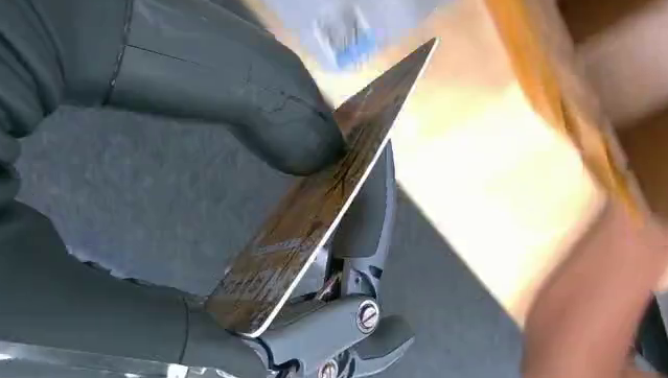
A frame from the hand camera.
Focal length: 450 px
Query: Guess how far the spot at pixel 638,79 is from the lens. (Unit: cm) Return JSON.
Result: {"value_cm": 21.1}
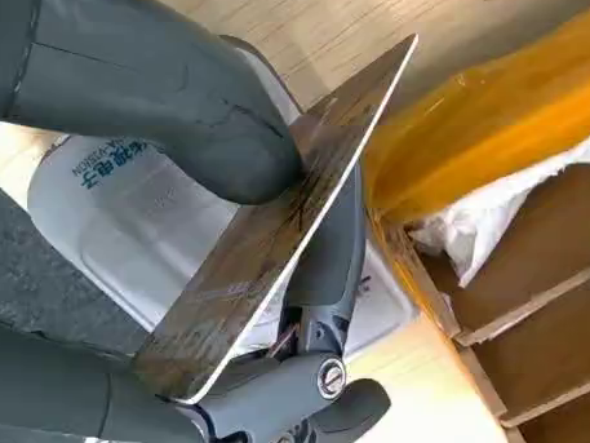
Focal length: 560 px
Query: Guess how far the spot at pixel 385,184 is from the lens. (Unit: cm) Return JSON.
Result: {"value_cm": 15.9}
